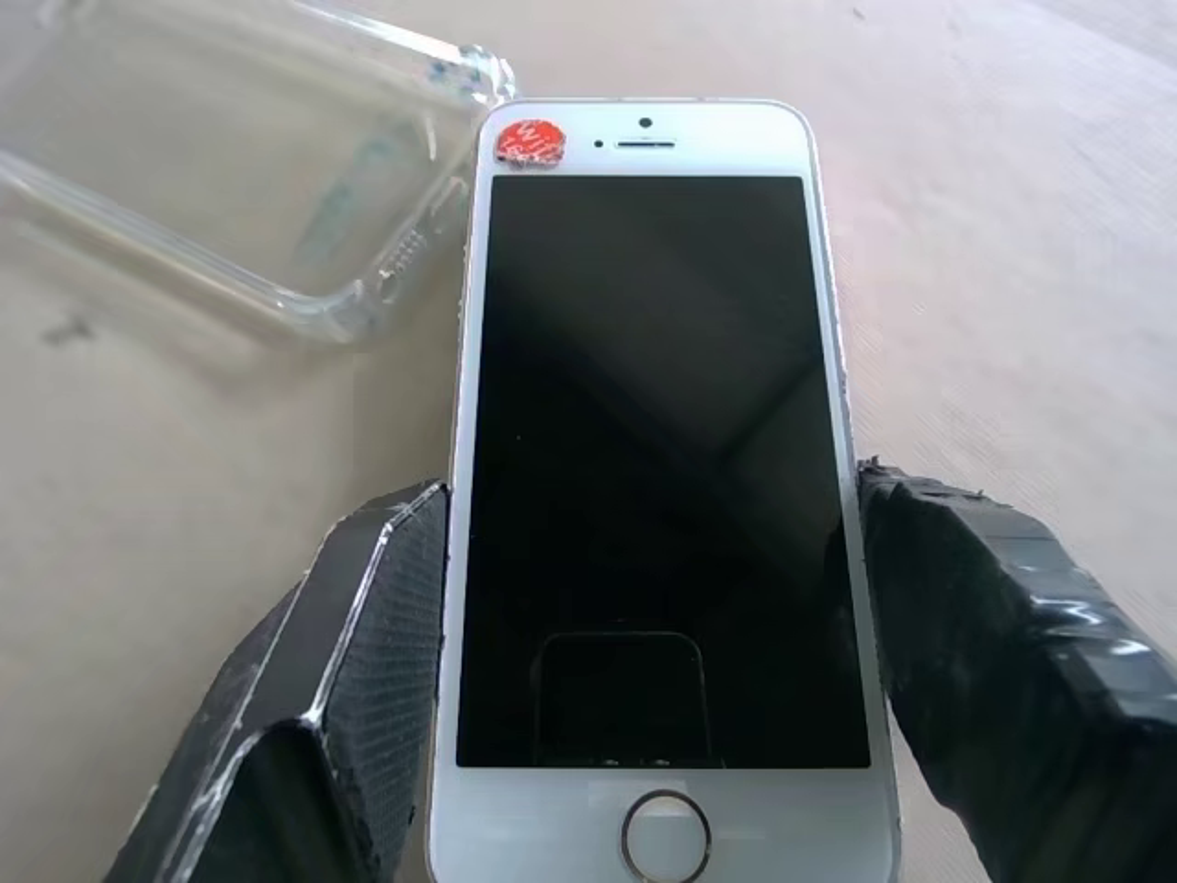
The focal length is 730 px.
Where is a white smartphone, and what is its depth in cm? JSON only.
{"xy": [659, 694], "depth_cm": 8.8}
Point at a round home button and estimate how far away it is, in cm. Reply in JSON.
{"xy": [664, 828], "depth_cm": 8.3}
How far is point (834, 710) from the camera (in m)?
0.09
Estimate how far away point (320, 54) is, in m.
0.15
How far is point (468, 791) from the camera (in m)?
0.09
